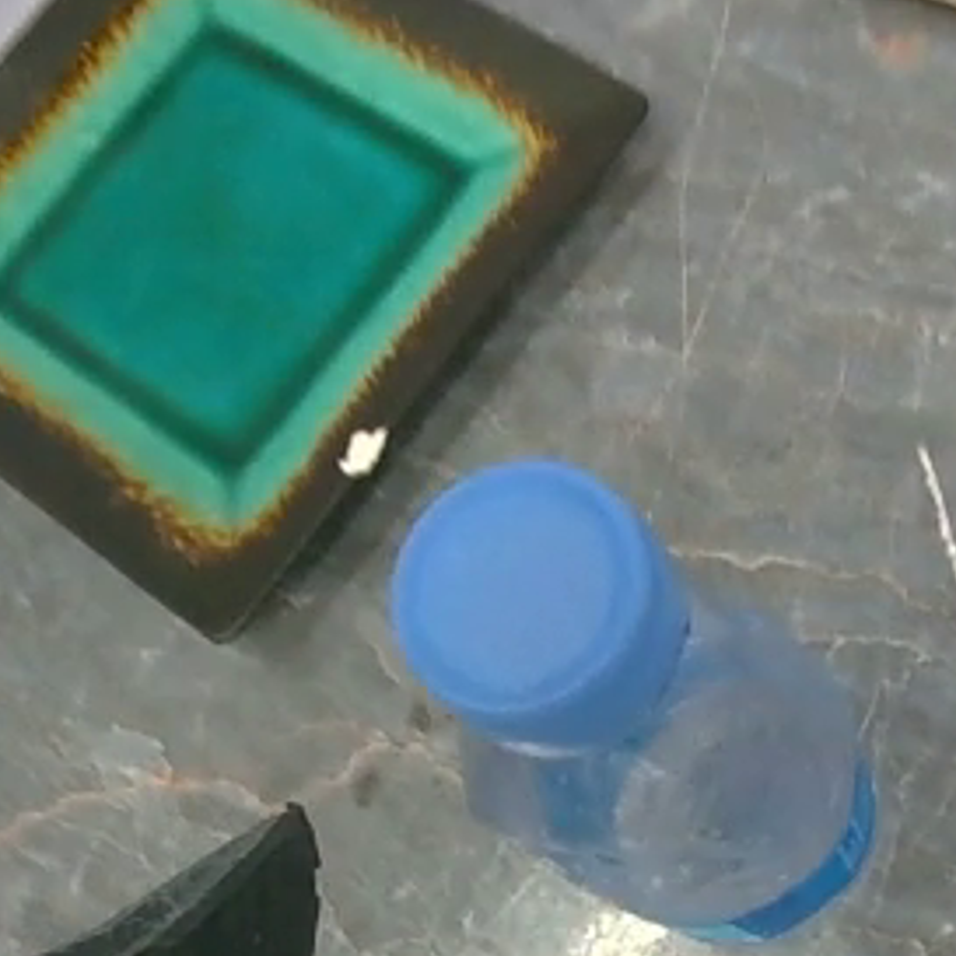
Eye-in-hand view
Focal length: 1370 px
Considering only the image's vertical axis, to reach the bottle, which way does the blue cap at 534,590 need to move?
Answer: down
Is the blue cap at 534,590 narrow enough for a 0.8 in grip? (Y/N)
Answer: N
